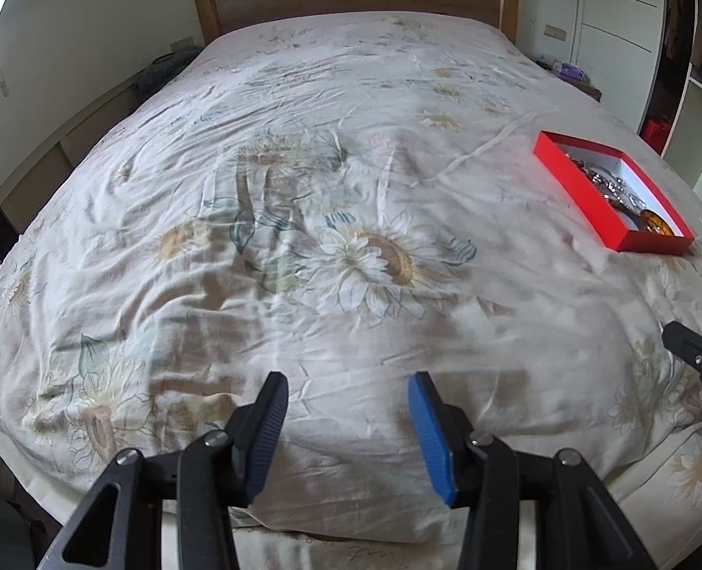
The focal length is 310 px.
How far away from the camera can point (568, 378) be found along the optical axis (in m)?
0.17

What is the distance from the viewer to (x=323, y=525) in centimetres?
15.3

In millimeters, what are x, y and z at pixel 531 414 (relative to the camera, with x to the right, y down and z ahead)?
(119, 83, 167)

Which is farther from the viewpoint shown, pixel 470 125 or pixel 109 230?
pixel 470 125

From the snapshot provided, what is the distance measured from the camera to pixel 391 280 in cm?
23.1

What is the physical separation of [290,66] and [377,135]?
1.948ft

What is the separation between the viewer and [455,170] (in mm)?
348

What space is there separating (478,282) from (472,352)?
66 mm

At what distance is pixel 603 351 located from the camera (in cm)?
17.1

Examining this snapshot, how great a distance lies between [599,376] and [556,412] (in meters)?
0.04

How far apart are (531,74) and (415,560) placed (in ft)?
3.95

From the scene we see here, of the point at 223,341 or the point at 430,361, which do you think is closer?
the point at 430,361

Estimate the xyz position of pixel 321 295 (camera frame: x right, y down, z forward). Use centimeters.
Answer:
(-2.1, 0.7, 22.3)

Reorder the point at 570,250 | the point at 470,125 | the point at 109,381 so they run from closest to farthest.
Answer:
the point at 109,381
the point at 570,250
the point at 470,125

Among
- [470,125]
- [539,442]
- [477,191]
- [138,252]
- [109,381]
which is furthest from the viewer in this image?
[470,125]

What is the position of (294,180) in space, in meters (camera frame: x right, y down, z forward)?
(-0.065, -0.121, 0.342)

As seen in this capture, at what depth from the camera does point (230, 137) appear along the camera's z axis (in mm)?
433

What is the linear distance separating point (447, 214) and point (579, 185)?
0.598 ft

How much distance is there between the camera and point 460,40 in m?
1.00

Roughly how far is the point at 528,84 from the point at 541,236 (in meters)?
0.70

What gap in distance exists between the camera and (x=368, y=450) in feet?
0.50

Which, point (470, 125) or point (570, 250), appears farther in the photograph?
point (470, 125)

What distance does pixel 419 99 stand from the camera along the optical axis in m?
0.47
